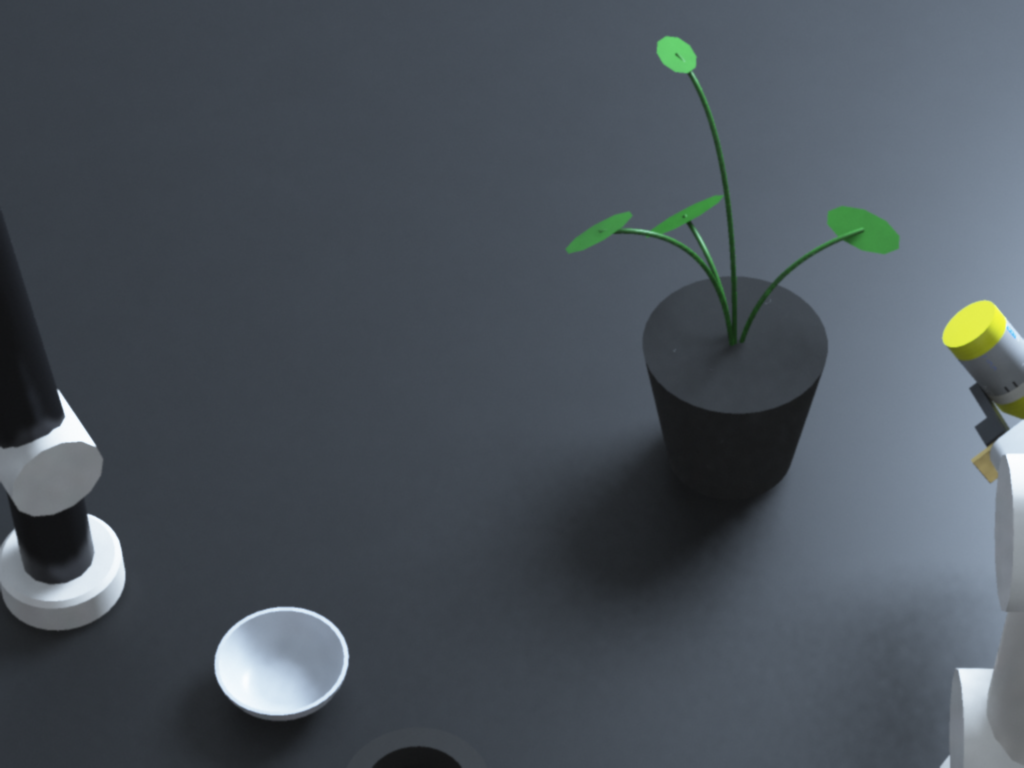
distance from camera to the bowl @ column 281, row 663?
I'd say 7.8 feet.
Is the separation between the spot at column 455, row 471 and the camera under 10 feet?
yep
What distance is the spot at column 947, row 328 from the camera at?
I'd say 7.6 feet.
